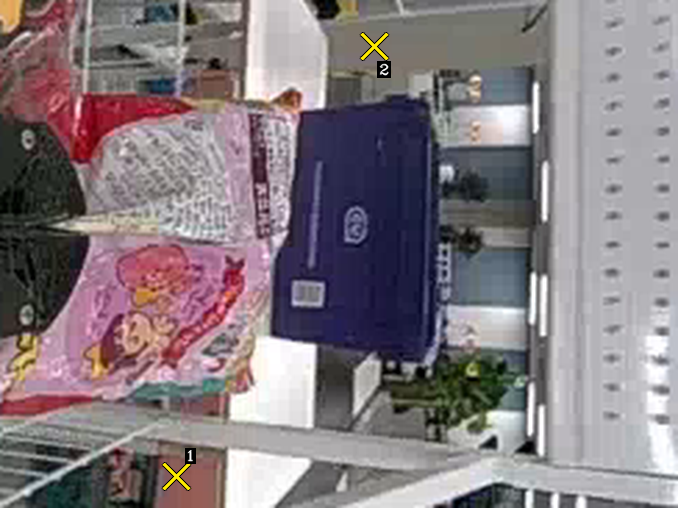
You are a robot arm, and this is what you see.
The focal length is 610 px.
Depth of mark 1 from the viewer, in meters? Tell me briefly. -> The camera is 2.59 m from mark 1.
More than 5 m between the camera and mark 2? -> no
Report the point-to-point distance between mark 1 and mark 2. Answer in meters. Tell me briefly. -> Straight line: 2.00 m.
